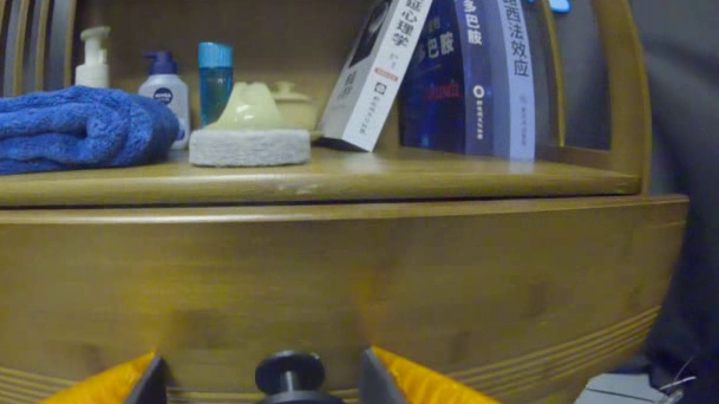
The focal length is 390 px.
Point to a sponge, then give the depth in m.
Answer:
[249, 143], 0.199 m

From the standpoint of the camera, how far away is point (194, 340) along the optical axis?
13.5 centimetres

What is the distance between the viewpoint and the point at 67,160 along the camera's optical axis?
0.19 metres

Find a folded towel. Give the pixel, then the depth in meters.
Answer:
(48, 131), 0.177 meters

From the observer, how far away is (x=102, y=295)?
0.400 feet

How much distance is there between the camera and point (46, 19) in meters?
0.29

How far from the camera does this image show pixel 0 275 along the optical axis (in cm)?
10.7

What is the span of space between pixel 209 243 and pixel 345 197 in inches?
2.65

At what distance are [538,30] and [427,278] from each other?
32.7 cm

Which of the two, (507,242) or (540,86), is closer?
(507,242)

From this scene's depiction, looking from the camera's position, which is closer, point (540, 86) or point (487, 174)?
point (487, 174)

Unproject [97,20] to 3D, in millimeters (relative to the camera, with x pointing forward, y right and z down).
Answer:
(402, -352, -312)

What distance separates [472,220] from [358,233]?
5.1 centimetres

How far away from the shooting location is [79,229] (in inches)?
4.59

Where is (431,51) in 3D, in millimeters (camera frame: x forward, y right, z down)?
(415, 93, -197)

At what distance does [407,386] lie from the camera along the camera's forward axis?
123 millimetres

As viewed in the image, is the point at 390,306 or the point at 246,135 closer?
the point at 390,306

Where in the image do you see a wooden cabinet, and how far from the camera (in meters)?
(255,294), 0.139 meters

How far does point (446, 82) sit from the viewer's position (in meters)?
0.40

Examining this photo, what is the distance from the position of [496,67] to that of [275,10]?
0.32 m
